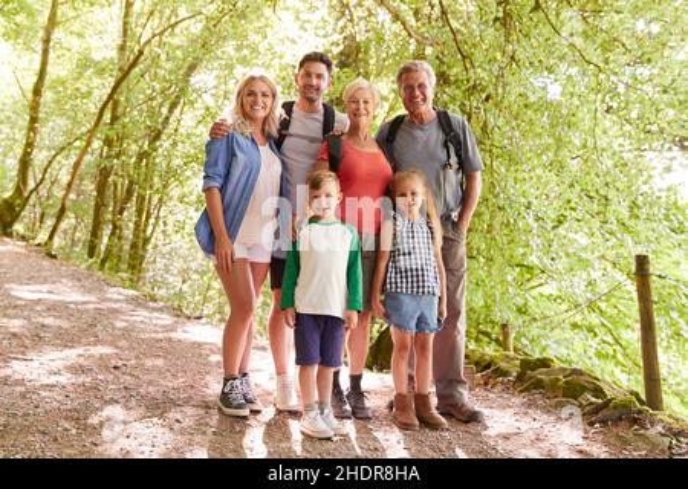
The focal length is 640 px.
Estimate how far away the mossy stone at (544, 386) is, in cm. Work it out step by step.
Opposite edges: (519, 389), (562, 393)
Actual size ≈ 33.3 cm
Size in pixels = √((562 − 519)² + (393 − 389)²) = 43 px
Depth = focal length × actual size ÷ size in pixels = 640 × 33.3 ÷ 43 = 495.6 cm
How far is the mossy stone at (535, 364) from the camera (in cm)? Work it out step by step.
Opposite edges: (519, 365), (555, 364)
Actual size ≈ 30.6 cm
Size in pixels = √((555 − 519)² + (365 − 364)²) = 36 px
Depth = focal length × actual size ÷ size in pixels = 640 × 30.6 ÷ 36 = 544.0 cm
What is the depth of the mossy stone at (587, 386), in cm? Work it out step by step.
Opposite edges: (561, 394), (607, 394)
Actual size ≈ 33.2 cm
Size in pixels = 607 − 561 = 46 px
Depth = focal length × actual size ÷ size in pixels = 640 × 33.2 ÷ 46 = 461.9 cm
